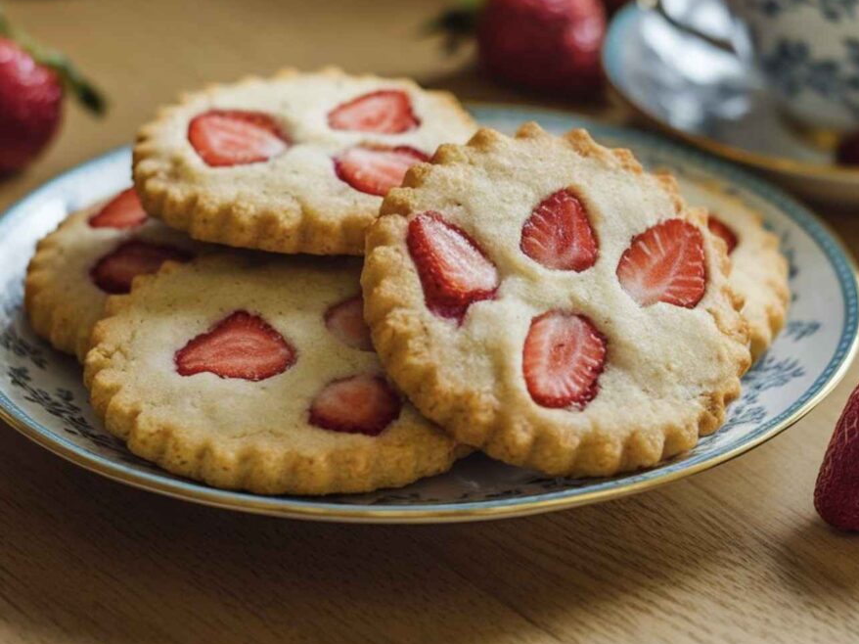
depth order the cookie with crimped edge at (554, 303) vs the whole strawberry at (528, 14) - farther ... The whole strawberry
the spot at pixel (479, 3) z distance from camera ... 26.1 inches
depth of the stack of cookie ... 18.4 inches
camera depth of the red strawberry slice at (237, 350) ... 18.9 inches
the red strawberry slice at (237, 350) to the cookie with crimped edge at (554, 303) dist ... 2.4 inches
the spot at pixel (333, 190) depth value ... 20.0 inches
